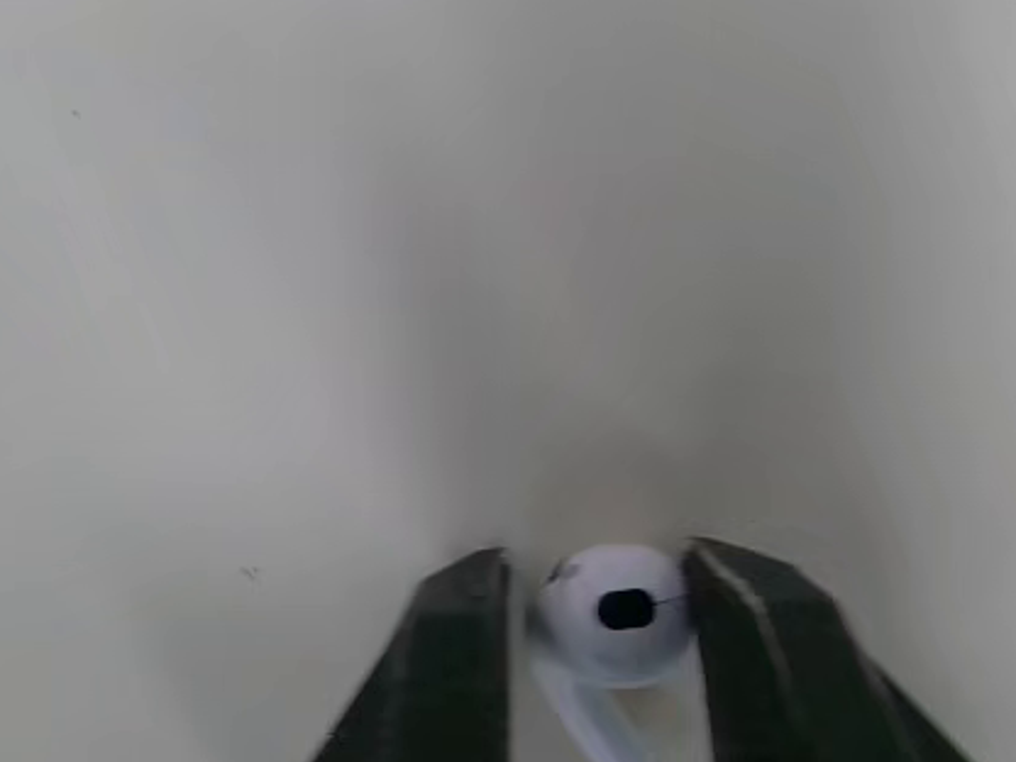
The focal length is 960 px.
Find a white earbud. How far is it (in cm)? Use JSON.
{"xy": [614, 602], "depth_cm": 9.3}
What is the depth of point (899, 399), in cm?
9.7
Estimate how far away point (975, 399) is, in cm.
9.7
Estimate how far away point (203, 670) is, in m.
0.105
